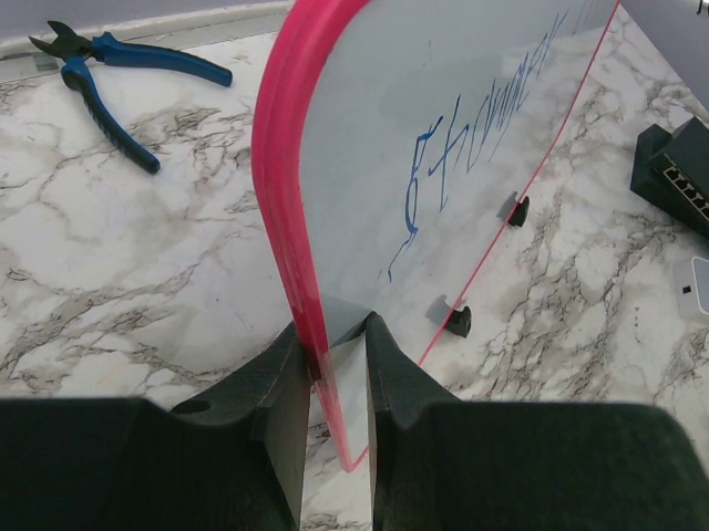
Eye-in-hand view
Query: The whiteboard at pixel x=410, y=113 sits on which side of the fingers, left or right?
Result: right
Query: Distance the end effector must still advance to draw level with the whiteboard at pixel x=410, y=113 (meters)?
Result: 0.009
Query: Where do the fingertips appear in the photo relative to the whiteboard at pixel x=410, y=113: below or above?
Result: below
